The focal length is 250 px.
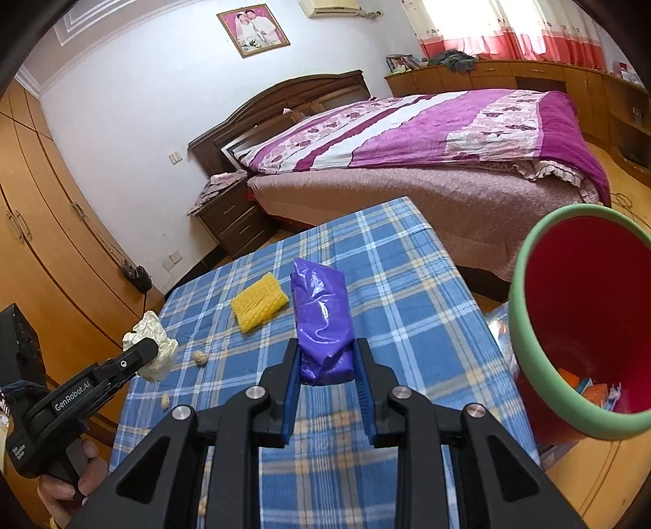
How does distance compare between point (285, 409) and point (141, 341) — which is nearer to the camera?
point (285, 409)

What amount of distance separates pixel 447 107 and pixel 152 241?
2.24 meters

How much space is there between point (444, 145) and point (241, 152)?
5.351 ft

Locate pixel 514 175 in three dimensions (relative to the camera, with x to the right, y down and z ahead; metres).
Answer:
(0.465, -0.264, 0.445)

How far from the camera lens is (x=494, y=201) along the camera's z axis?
1.608 feet

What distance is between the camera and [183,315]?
432mm

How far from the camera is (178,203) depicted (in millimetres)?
1660

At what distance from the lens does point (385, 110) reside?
5.047 feet

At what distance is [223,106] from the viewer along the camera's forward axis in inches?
62.22

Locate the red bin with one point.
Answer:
[586,322]

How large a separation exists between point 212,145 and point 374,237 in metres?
1.93

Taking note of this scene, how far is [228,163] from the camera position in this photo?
5.787 ft

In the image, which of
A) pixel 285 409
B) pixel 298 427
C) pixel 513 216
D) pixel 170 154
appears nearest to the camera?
pixel 285 409

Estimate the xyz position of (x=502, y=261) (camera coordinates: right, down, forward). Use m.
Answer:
(0.488, -0.060, 0.567)

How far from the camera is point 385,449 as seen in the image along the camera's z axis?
154mm

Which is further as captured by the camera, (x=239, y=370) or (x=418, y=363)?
(x=239, y=370)

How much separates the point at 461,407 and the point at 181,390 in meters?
0.34

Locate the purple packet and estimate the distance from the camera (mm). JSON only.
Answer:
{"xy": [322, 322], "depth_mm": 125}

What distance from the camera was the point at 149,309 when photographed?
1.27 m
